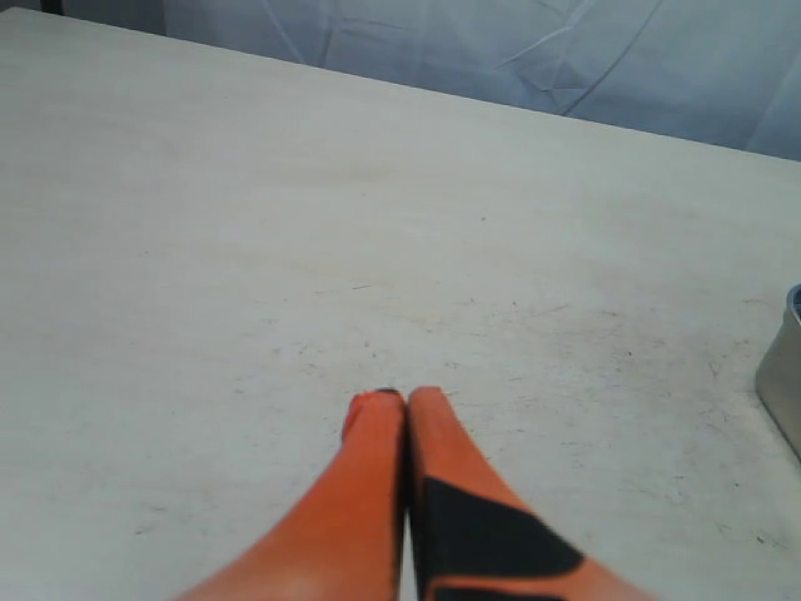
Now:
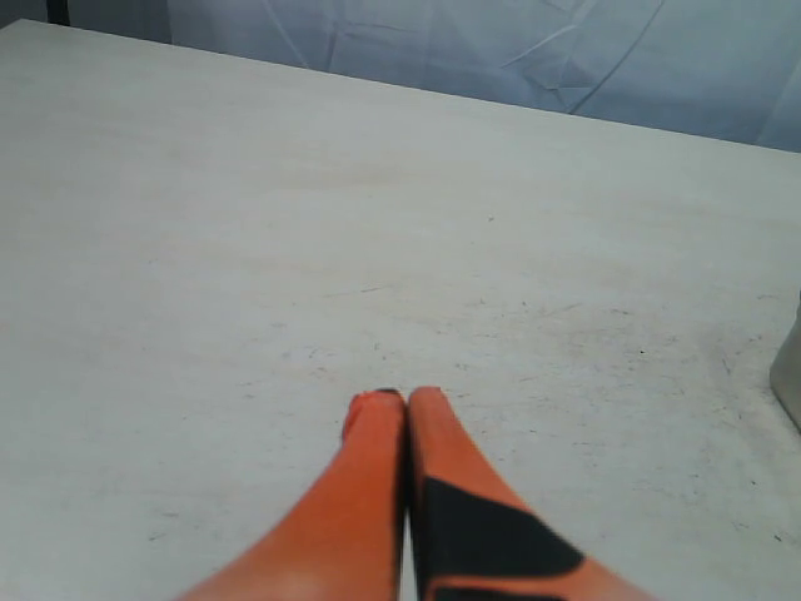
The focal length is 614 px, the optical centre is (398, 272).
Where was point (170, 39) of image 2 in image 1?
[165, 31]
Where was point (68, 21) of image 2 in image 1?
[61, 11]
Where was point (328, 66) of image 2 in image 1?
[323, 63]
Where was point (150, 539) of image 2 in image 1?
[138, 532]
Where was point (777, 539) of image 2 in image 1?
[759, 540]
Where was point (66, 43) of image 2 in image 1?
[60, 32]
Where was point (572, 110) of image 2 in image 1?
[565, 112]
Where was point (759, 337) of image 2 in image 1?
[745, 341]
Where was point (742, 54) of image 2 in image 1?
[735, 60]
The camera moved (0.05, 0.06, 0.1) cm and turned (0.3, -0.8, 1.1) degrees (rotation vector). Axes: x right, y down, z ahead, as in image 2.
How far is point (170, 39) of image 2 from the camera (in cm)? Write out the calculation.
Match in image 1: (165, 31)
Lens distortion: small
Without the rotation = (165, 31) rotated by (-0.3, 0.8, -1.1) degrees = (171, 40)
Shift in x = 171 - 170 = 1 px, too small to triangulate
Estimated depth ≈ 71.2 cm
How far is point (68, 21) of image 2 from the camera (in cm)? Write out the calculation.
Match in image 1: (61, 11)
Lens distortion: small
Without the rotation = (61, 11) rotated by (-0.3, 0.8, -1.1) degrees = (68, 23)
Shift in y = 23 - 21 = 2 px, too small to triangulate
Estimated depth ≈ 68.7 cm
